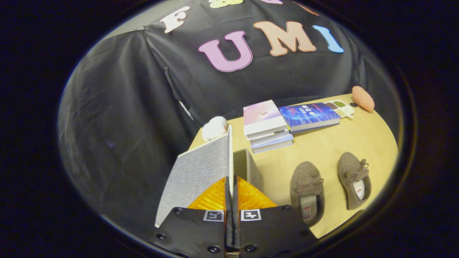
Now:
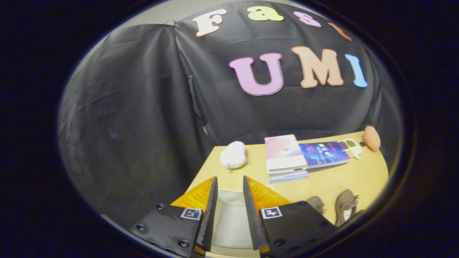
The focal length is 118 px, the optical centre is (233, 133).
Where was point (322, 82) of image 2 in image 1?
[293, 49]
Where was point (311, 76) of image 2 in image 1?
[279, 45]
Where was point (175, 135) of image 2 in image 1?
[159, 123]
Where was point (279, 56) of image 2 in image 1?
[243, 32]
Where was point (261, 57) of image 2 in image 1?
[226, 37]
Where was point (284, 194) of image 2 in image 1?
[269, 163]
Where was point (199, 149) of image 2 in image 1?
[185, 132]
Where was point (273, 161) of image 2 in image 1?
[250, 126]
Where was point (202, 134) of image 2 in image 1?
[186, 117]
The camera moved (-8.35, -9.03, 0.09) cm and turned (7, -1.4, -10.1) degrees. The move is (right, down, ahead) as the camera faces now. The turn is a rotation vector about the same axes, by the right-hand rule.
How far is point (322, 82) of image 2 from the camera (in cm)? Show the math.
In image 1: (293, 49)
Lens distortion: too large to triangulate
Estimated depth: about 51.4 cm
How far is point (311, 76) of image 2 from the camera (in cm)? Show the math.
In image 1: (279, 45)
Lens distortion: too large to triangulate
Estimated depth: about 52.3 cm
